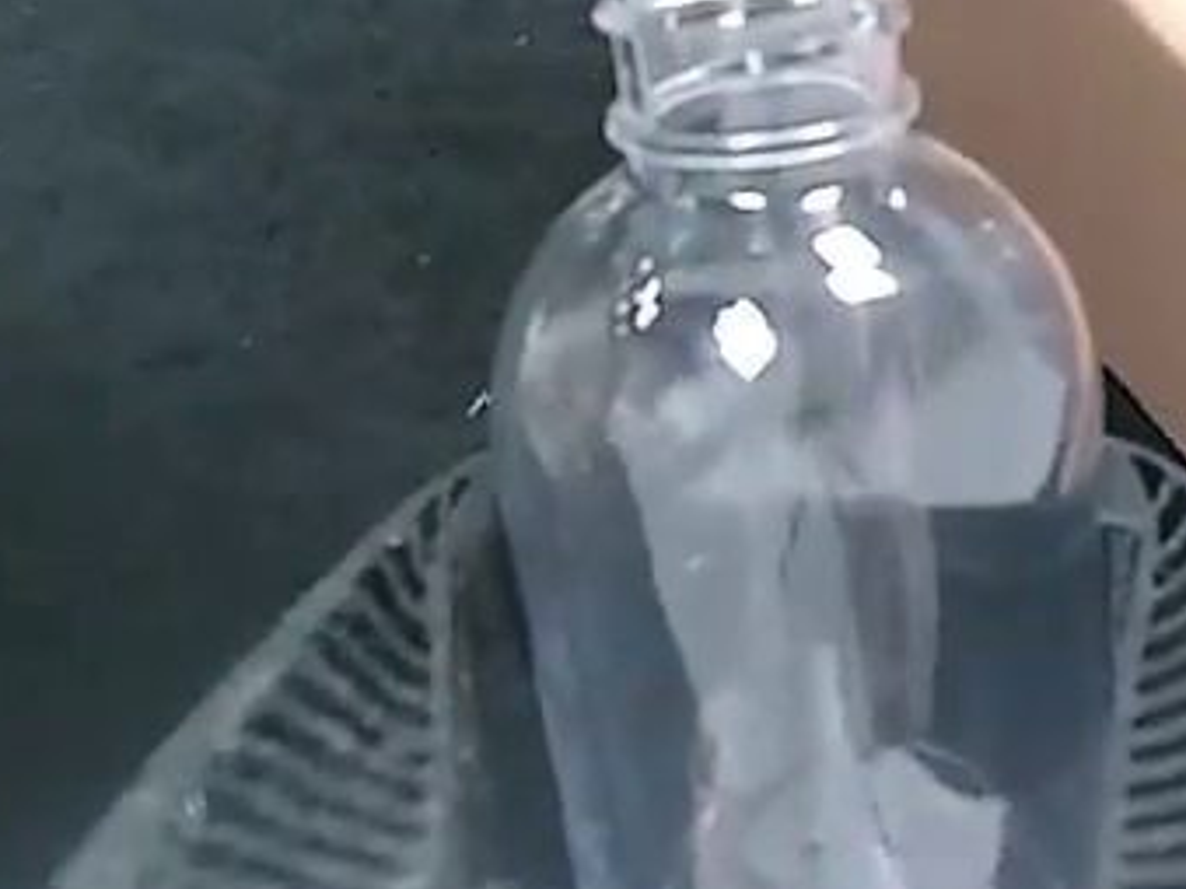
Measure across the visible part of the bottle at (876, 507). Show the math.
Real span ≈ 5.1 cm
Opposite edges: (507, 538), (1100, 489)
Span in pixels = √((1100 - 507)² + (538 - 489)²) = 595 px
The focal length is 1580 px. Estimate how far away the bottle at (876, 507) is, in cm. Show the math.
Distance from the camera = focal length · real span / span in pixels = 1580 · 5.1 / 595 = 13.5 cm
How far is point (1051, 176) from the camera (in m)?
0.19
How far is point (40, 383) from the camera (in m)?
0.17
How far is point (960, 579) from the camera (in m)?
0.13
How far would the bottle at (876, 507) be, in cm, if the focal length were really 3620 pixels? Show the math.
Distance from the camera = focal length · real span / span in pixels = 3620 · 5.1 / 595 = 31.0 cm
